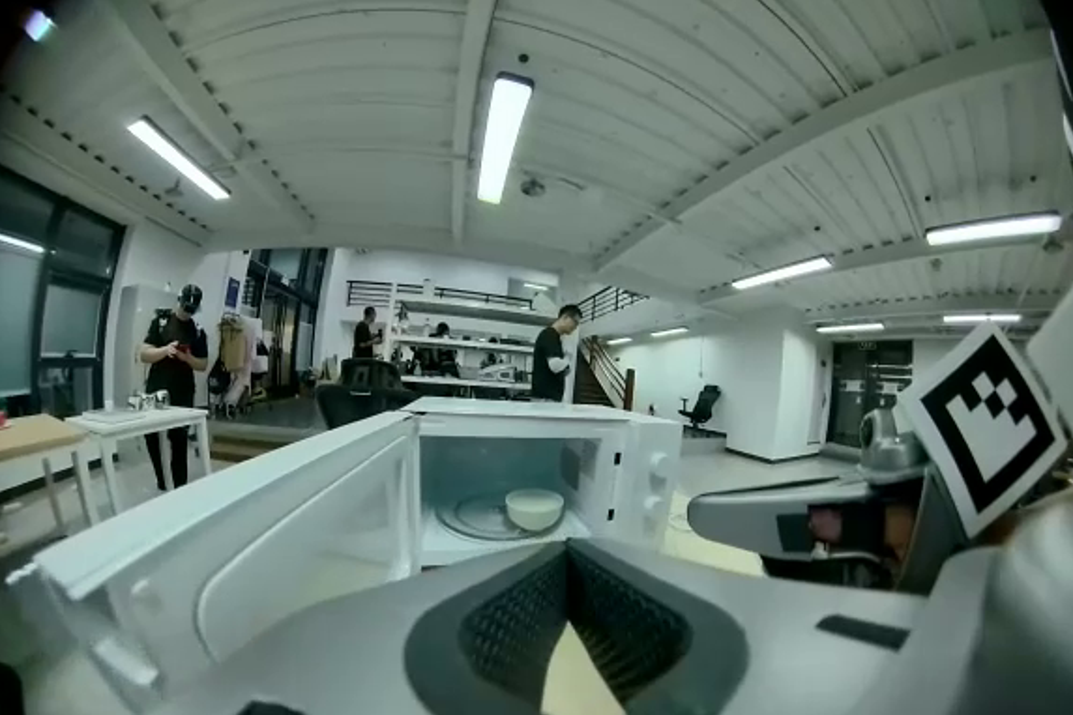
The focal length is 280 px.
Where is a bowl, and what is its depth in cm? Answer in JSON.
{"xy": [532, 510], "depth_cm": 46.8}
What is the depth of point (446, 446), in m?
0.633
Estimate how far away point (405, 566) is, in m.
0.324
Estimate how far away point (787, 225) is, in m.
2.266
